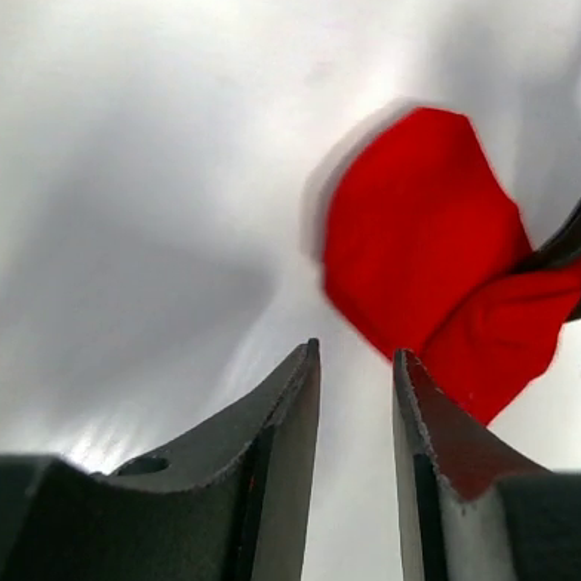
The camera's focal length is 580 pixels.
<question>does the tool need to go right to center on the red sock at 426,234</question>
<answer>Yes.</answer>
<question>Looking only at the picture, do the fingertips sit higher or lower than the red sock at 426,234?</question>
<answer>Lower.</answer>
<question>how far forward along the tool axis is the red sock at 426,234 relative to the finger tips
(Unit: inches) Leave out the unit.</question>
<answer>2.7</answer>
